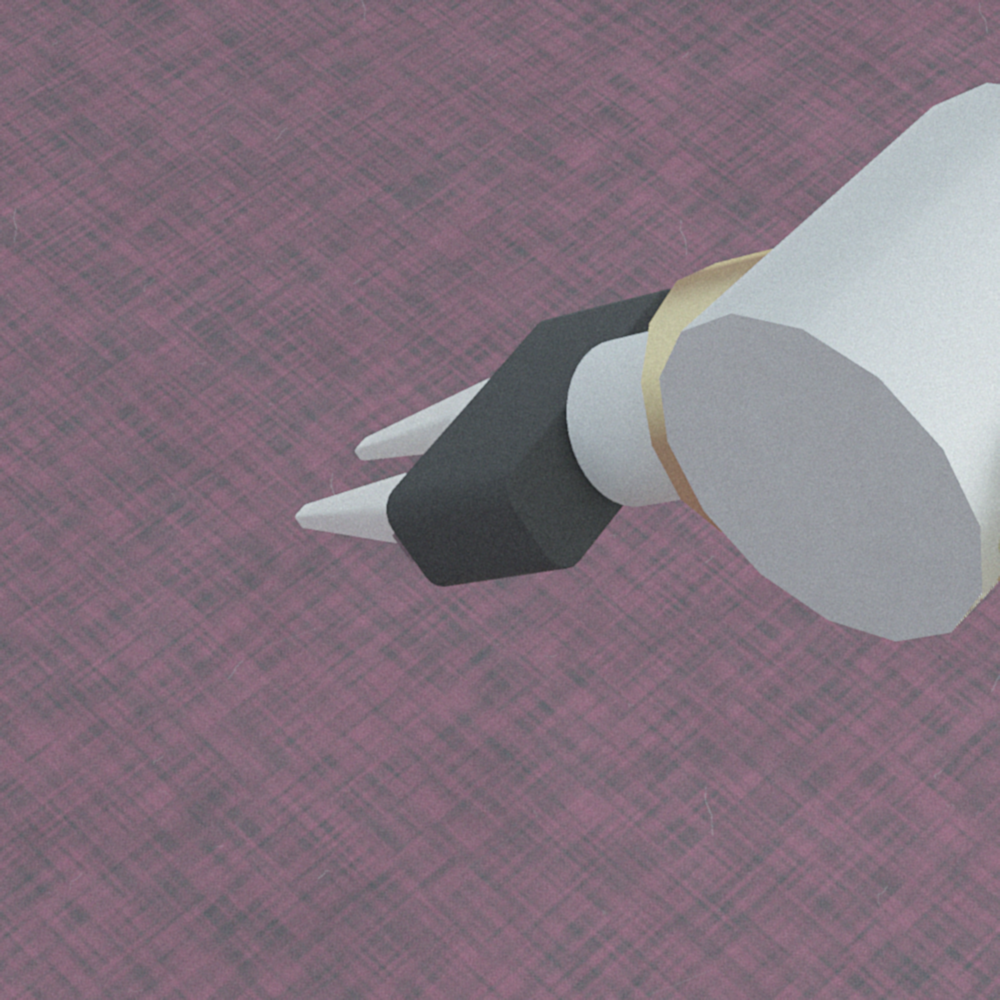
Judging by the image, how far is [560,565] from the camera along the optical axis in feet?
2.43

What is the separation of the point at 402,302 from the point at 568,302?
3.42 inches

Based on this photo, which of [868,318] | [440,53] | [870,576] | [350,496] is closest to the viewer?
[868,318]

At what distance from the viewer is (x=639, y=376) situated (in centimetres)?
72.7

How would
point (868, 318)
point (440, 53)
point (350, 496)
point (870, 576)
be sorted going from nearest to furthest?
1. point (868, 318)
2. point (870, 576)
3. point (350, 496)
4. point (440, 53)

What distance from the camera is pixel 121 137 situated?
147.3 cm

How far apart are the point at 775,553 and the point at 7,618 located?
66.3cm

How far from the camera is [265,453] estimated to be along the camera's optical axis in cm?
133.7

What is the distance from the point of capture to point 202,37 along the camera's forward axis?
152.4cm

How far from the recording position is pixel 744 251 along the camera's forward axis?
1.43m

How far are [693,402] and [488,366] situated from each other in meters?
0.71

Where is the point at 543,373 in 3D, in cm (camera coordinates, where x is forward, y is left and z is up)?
(78.1, -1.3, 3.7)

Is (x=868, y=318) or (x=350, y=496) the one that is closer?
(x=868, y=318)

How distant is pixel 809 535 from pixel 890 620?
0.096 ft

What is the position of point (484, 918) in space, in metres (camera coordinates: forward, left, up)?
(1.177, 0.007, -0.184)

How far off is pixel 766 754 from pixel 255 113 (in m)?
0.49

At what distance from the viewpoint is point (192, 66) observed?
4.951ft

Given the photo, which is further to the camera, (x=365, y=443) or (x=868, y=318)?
(x=365, y=443)

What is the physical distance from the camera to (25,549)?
1.30 metres

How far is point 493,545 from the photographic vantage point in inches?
29.49

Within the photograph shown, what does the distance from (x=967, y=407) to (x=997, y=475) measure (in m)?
0.02

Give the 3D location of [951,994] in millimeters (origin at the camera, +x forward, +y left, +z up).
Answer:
(1158, -195, -214)
